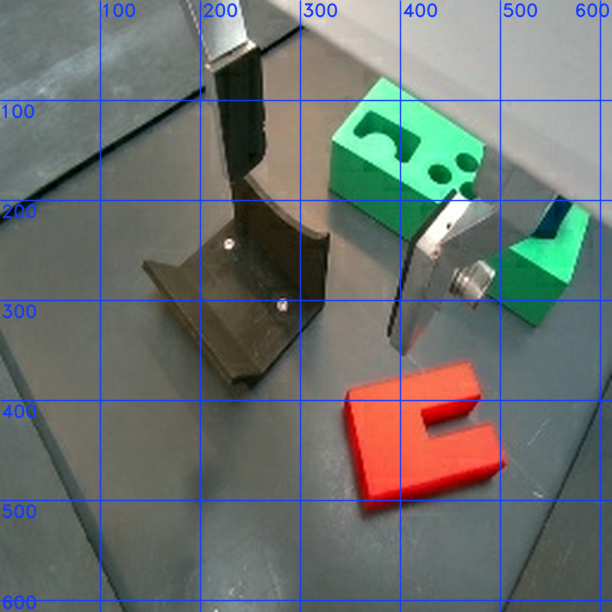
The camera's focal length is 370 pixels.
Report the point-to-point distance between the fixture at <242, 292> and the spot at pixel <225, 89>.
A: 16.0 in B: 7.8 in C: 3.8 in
B: 7.8 in
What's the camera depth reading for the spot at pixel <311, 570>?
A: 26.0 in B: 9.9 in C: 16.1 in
B: 9.9 in
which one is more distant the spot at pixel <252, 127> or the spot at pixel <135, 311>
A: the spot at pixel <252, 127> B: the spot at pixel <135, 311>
B: the spot at pixel <135, 311>
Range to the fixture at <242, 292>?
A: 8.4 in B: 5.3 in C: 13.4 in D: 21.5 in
C: 13.4 in
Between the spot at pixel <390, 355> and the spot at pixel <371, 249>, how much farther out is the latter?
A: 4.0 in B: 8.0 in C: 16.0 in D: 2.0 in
D: 2.0 in
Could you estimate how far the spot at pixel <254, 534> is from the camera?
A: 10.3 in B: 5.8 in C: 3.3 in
A: 10.3 in
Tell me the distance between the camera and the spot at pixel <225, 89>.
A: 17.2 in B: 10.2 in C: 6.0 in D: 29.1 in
C: 6.0 in
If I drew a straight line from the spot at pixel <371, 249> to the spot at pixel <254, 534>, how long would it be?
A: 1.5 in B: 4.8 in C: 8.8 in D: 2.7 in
C: 8.8 in
